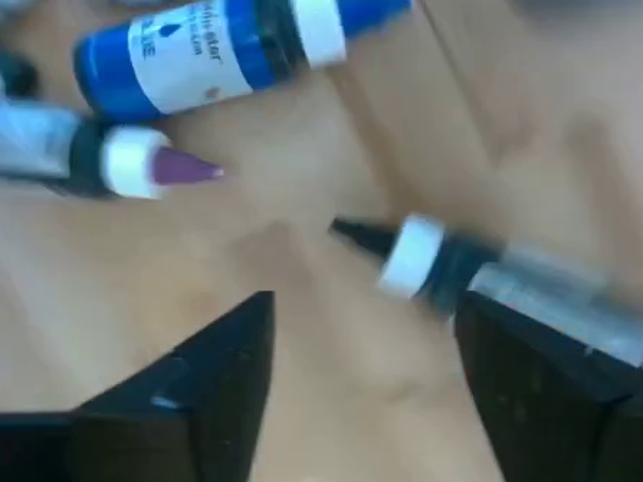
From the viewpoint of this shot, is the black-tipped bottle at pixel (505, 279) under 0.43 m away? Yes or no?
yes
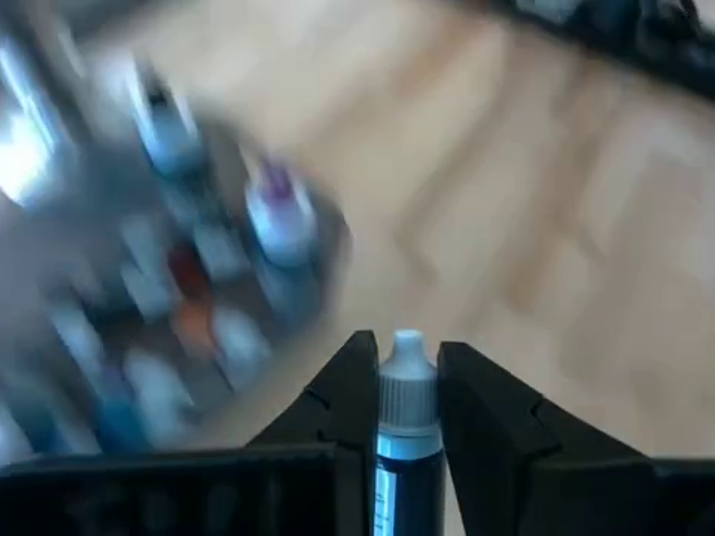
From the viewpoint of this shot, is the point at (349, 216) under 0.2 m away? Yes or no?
no
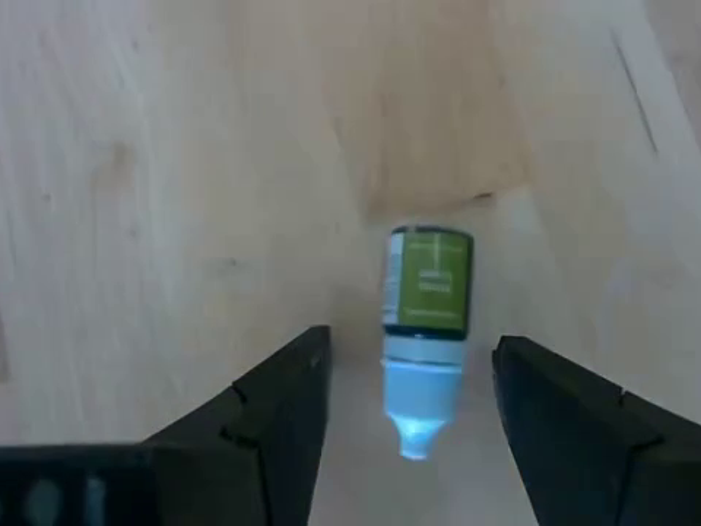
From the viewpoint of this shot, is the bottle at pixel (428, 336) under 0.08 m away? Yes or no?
no
